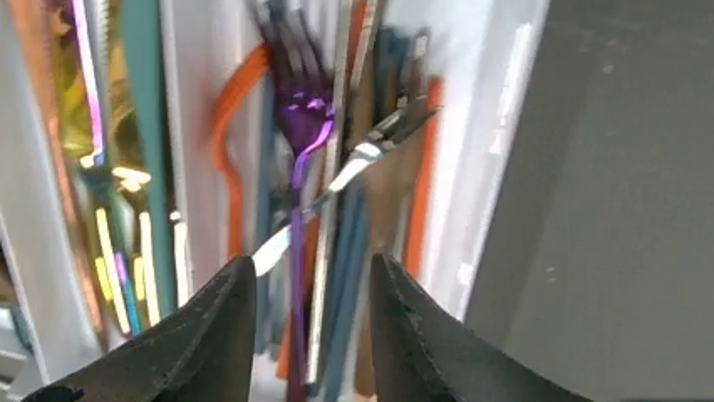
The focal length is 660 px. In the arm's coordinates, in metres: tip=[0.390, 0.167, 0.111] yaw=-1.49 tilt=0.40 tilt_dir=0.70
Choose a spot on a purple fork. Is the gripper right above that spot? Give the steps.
Purple fork: at (304, 113)
Where the gripper would land: (373, 112)
Offset right in the picture ≈ -0.023 m
Offset up in the picture ≈ -0.003 m
Picture right, in the arm's axes = (cos(yaw), sin(yaw)) = (cos(-1.49), sin(-1.49)) = (0.081, -0.997)
Picture up, in the arm's axes = (-sin(yaw), cos(yaw)) = (0.997, 0.081)
Move = offset right × picture right + offset up × picture up = -0.023 × (0.081, -0.997) + (-0.003) × (0.997, 0.081) = (-0.005, 0.023) m
New position = tip + move = (0.390, 0.167) + (-0.005, 0.023) = (0.385, 0.190) m
Distance to move = √((-0.005)² + 0.023²) = 0.024 m
Lined up (within 0.02 m)? 0.024 ≥ 0.02, so no
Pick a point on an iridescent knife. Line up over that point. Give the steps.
Iridescent knife: at (77, 76)
Where the gripper would land: (373, 112)
Offset right in the picture ≈ -0.112 m
Offset up in the picture ≈ -0.002 m
Picture right, in the arm's axes = (cos(yaw), sin(yaw)) = (cos(-1.49), sin(-1.49)) = (0.081, -0.997)
Picture up, in the arm's axes = (-sin(yaw), cos(yaw)) = (0.997, 0.081)
Move = offset right × picture right + offset up × picture up = -0.112 × (0.081, -0.997) + (-0.002) × (0.997, 0.081) = (-0.011, 0.112) m
New position = tip + move = (0.390, 0.167) + (-0.011, 0.112) = (0.379, 0.279) m
Distance to move = √((-0.011)² + 0.112²) = 0.113 m
Lined up already (within 0.02 m)? 0.113 ≥ 0.02, so no
